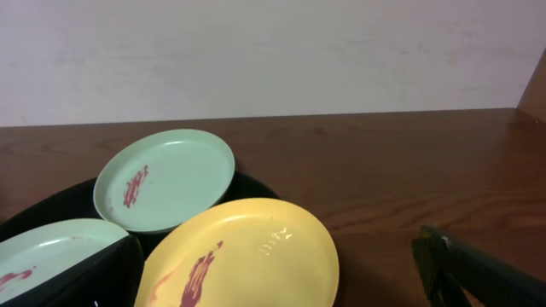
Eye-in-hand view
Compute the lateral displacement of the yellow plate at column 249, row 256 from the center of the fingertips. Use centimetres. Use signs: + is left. 2.2
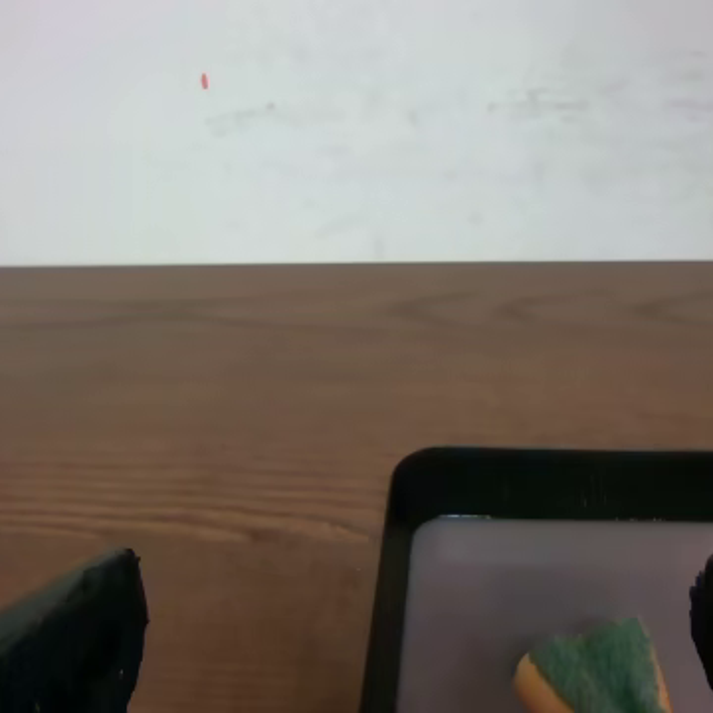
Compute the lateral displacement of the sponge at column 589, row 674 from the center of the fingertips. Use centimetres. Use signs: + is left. -5.9
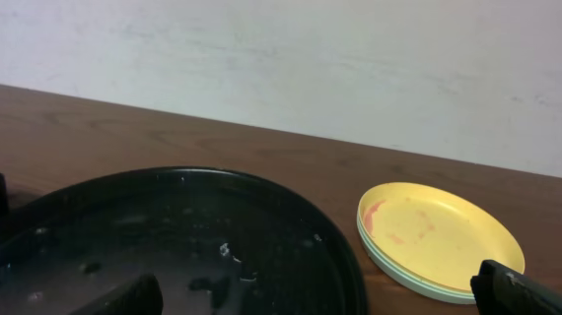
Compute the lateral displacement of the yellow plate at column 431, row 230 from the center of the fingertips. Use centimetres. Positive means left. -14.8
